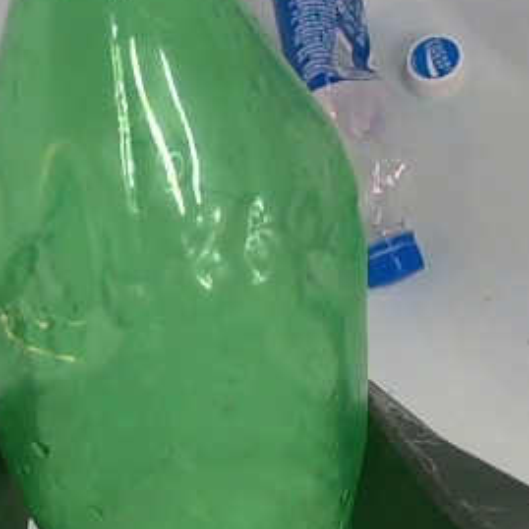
<question>The green bottle is fixed. To meet it, should the blue cap @ 396,260 go farther from the camera or closer to the camera? Reply with one of those two words.</question>
<answer>closer</answer>
<question>Which side of the image should the green bottle move toward to become horizontally centred?</question>
<answer>right</answer>
<question>Moving the small white cap @ 435,69 toward the green bottle: is that a move to the left or to the right in this view?</question>
<answer>left</answer>
<question>Suppose the small white cap @ 435,69 doesn't move. Would the green bottle have to travel farther from the camera or closer to the camera to reach it?</question>
<answer>farther</answer>
<question>Looking at this image, is the small white cap @ 435,69 too wide for a gripper whose fingers open to 0.071 meters? Write 1 for yes and 0 for no.</question>
<answer>0</answer>
<question>Getting the green bottle to the blue cap @ 396,260 means moving it which way on screen, right or left?</question>
<answer>right</answer>
